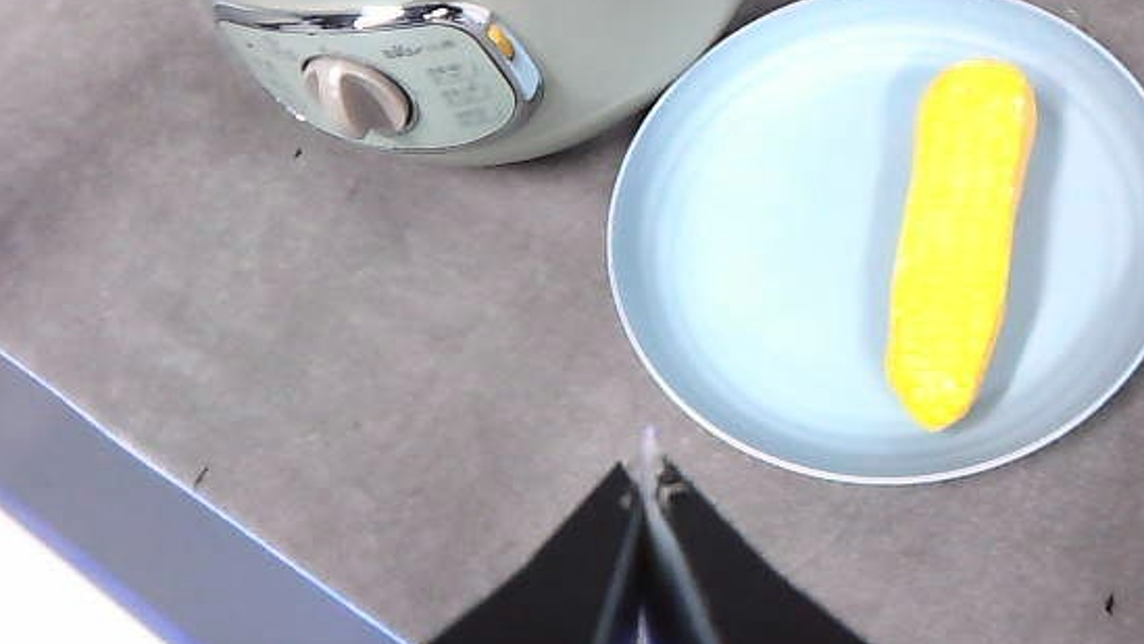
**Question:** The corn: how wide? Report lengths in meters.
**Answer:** 0.034 m.

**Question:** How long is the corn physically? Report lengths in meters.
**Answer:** 0.130 m.

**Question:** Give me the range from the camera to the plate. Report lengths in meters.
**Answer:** 0.373 m.

